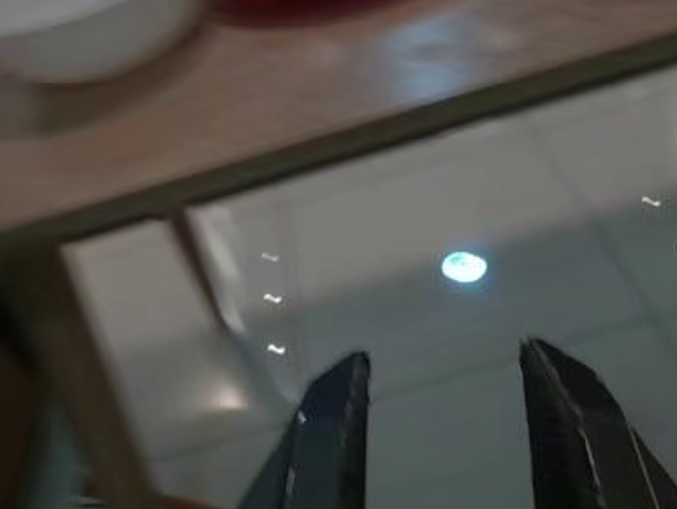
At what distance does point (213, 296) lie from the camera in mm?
1272

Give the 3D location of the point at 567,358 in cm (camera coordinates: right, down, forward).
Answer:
(3.0, 1.4, 9.2)

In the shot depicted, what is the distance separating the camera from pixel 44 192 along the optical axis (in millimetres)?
328

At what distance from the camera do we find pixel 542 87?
0.959ft

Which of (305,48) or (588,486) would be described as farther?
(305,48)

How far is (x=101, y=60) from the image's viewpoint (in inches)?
13.97

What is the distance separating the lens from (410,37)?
339 mm

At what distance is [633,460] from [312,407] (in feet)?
0.12

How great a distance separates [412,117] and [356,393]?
0.22 m

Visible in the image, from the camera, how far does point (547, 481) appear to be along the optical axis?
0.08m

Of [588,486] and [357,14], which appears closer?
[588,486]

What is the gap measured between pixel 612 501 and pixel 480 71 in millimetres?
252

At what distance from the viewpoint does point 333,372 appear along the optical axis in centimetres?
9.9

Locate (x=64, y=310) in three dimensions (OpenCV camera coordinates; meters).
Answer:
(-0.194, 0.040, 0.522)

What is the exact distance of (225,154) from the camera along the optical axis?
0.31 metres

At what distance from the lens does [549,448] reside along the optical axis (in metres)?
0.09

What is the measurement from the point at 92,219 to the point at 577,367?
0.864 feet

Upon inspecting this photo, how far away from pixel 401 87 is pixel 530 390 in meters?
0.23

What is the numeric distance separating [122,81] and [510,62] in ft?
0.67

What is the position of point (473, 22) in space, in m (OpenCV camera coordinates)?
(0.063, -0.108, 0.333)
